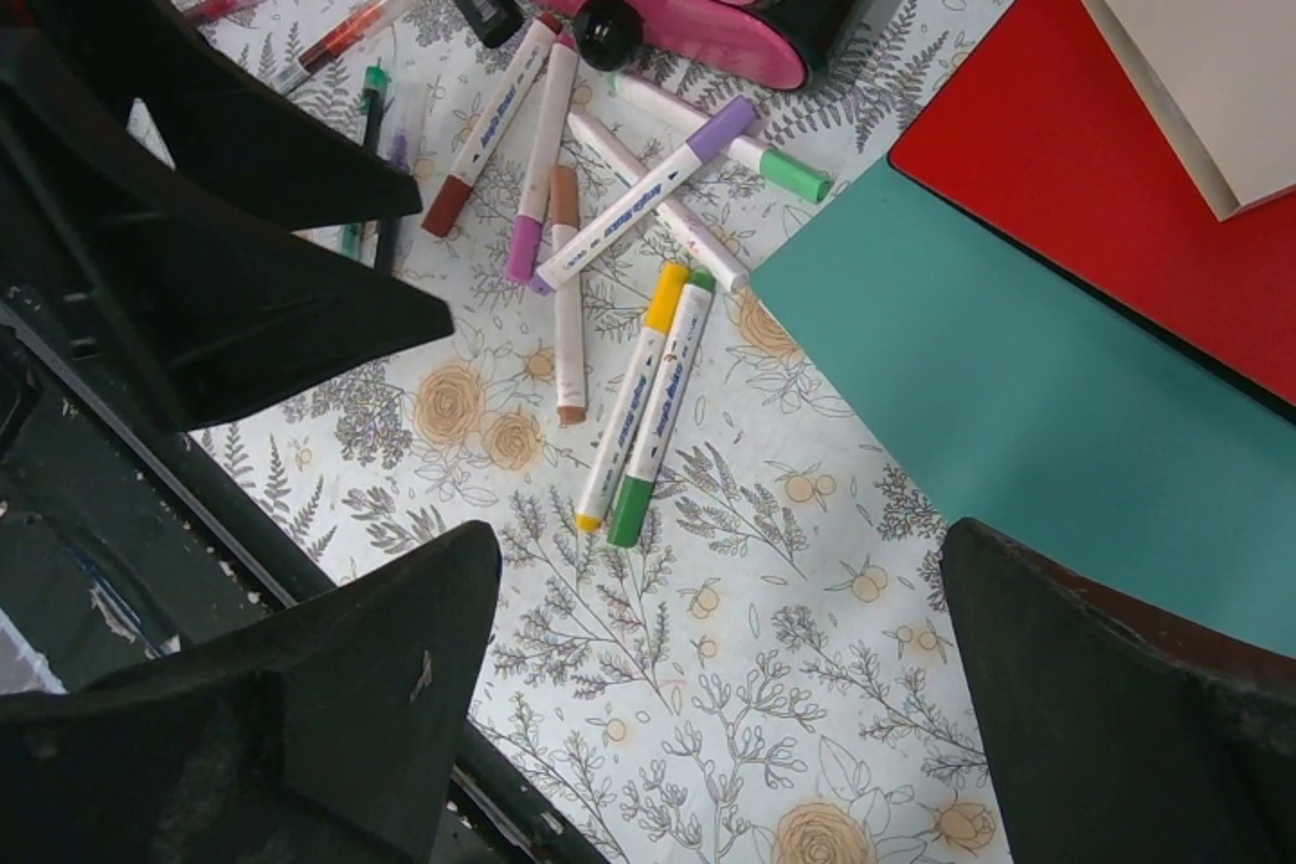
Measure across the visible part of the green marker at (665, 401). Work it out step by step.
Real span ≈ 12.5 cm
Opposite edges: (619, 547), (706, 272)
Span in pixels = √((706 - 619)² + (547 - 272)²) = 288 px
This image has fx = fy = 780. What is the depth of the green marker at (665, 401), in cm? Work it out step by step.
Depth = focal length · real span / span in pixels = 780 · 12.5 / 288 = 33.9 cm
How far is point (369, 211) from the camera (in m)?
0.297
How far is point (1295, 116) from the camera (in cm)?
23.9
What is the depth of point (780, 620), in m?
0.316
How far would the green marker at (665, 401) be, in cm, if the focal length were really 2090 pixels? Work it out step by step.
Depth = focal length · real span / span in pixels = 2090 · 12.5 / 288 = 90.7 cm
